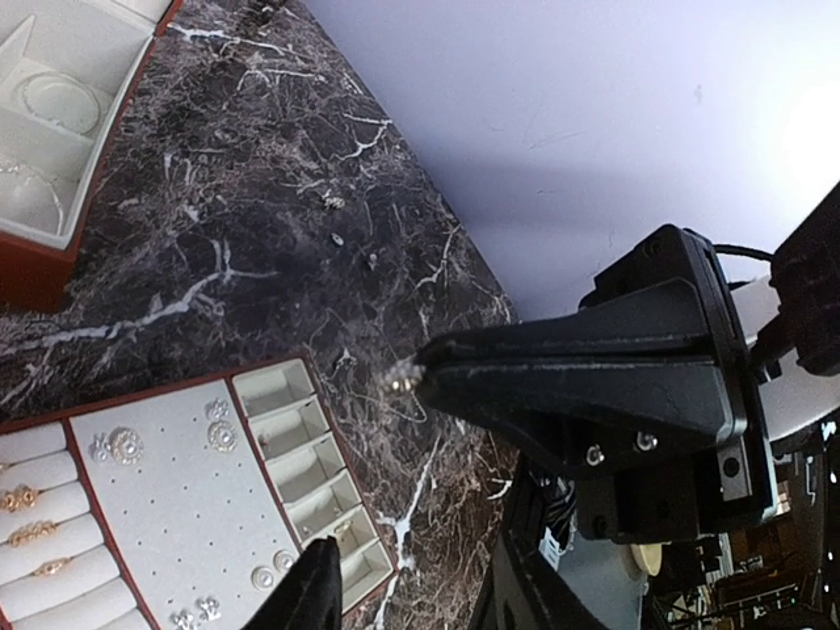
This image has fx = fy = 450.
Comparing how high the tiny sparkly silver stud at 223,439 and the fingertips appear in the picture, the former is higher.
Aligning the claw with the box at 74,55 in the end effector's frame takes 22 cm to the left and 16 cm up.
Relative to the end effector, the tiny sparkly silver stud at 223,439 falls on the left.
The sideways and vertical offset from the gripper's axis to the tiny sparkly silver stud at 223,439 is 9 cm to the left and 5 cm down.
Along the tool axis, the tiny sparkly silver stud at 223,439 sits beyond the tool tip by 10 cm.
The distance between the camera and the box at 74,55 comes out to 20 cm.
